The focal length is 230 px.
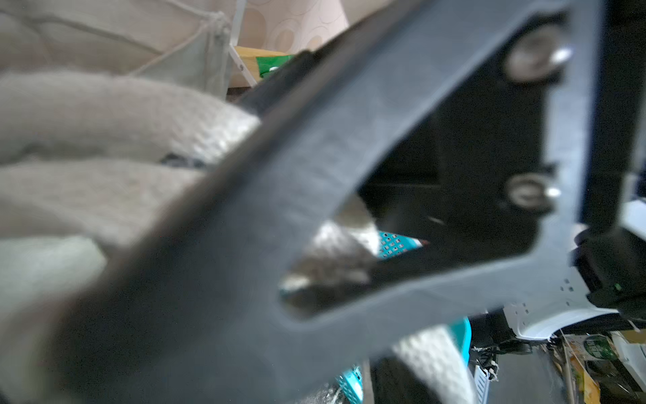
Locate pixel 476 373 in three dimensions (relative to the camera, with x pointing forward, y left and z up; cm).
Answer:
(48.2, -33.5, -34.2)

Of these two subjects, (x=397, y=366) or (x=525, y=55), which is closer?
(x=525, y=55)

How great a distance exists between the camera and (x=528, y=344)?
0.43 metres

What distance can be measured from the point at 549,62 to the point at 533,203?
0.079 ft

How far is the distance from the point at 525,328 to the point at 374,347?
1.760ft

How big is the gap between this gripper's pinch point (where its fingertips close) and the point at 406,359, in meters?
0.05

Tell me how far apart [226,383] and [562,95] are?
0.08m

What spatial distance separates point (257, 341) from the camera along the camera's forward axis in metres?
0.04

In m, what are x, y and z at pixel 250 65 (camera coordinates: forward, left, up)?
(0.312, 0.096, 0.178)

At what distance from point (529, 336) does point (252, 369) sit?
581mm

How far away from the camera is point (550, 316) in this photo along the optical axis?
0.36 meters

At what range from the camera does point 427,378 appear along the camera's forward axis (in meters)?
0.05

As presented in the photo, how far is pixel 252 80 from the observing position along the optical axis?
1.023 feet

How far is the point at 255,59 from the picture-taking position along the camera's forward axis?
0.32 meters

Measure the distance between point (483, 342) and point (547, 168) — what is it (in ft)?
2.06

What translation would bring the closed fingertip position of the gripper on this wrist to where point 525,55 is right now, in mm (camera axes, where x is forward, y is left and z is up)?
(-55, -36, 75)

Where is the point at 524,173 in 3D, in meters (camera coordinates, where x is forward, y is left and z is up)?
(0.044, -0.040, 0.005)

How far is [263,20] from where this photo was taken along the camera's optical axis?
0.49 metres

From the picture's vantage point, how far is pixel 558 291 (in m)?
0.34

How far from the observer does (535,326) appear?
388mm
